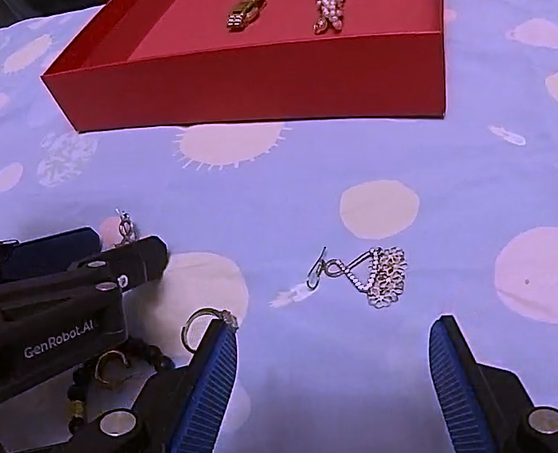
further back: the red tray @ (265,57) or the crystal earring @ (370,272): red tray
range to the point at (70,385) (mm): 193
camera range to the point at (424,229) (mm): 198
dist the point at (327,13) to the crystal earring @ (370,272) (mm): 189
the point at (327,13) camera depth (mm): 297
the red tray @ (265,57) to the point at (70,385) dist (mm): 175
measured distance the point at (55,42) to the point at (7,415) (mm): 369
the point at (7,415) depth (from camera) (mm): 194
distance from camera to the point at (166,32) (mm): 367
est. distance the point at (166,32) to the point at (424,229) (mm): 277
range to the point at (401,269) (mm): 189
